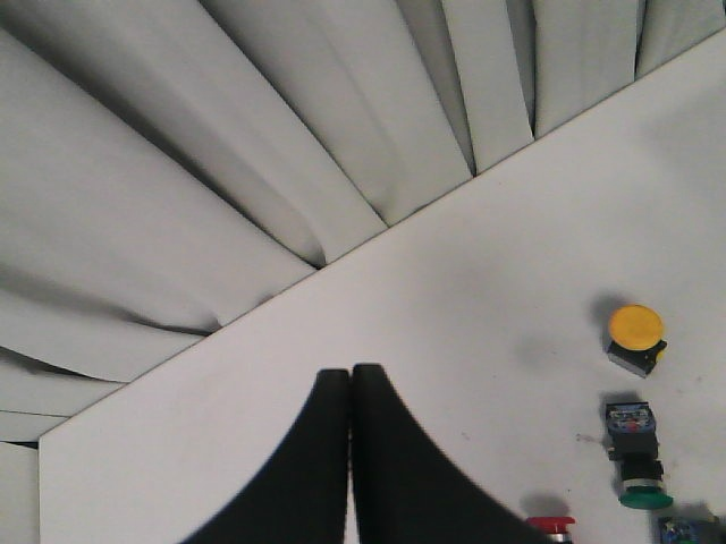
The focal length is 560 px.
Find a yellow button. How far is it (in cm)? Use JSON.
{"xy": [636, 325], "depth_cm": 43.7}
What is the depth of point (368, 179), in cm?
57.6
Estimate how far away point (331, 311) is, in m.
0.65
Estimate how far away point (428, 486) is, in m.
0.07
